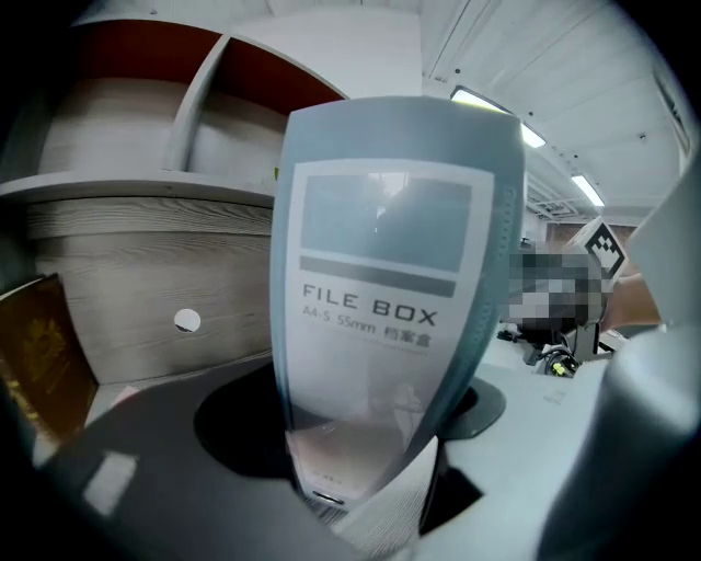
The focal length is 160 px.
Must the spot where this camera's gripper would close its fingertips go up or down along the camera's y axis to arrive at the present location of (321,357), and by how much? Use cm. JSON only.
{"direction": "up", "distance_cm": 2.4}

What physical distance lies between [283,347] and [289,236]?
0.142 feet

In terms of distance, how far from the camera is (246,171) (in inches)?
9.75

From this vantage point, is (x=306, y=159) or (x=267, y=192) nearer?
(x=306, y=159)

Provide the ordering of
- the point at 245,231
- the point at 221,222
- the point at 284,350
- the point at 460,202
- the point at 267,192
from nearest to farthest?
the point at 460,202 < the point at 284,350 < the point at 267,192 < the point at 221,222 < the point at 245,231

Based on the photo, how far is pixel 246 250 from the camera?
0.950 ft

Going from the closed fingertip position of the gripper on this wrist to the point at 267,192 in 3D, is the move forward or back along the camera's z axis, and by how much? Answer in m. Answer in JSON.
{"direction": "forward", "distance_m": 0.070}

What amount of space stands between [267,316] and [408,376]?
0.380m

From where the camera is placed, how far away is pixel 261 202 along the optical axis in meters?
0.230

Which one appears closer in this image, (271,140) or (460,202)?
(460,202)

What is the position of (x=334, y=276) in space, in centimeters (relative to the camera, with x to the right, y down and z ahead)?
(-0.6, 0.0, 5.1)

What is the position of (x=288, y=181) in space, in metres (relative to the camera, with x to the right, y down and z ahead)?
(-0.022, -0.033, 0.049)

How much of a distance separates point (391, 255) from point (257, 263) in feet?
1.113

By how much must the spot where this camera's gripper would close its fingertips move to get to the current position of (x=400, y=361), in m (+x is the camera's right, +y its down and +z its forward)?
(0.008, -0.026, -0.059)

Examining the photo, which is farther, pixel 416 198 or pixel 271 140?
pixel 271 140

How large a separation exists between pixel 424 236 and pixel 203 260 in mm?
343

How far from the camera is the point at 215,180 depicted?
131mm

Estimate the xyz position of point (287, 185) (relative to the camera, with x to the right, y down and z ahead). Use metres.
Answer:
(-0.022, -0.031, 0.050)

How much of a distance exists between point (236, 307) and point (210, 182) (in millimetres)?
251

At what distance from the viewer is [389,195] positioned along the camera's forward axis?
43 millimetres

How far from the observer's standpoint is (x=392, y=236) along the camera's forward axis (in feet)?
0.147

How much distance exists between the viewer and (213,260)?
0.246 metres

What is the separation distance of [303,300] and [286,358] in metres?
0.028

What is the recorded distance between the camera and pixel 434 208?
0.041m

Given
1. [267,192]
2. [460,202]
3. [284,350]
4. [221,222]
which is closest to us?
[460,202]

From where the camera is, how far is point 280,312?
5.8 centimetres

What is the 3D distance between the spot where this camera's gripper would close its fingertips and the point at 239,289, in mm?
303
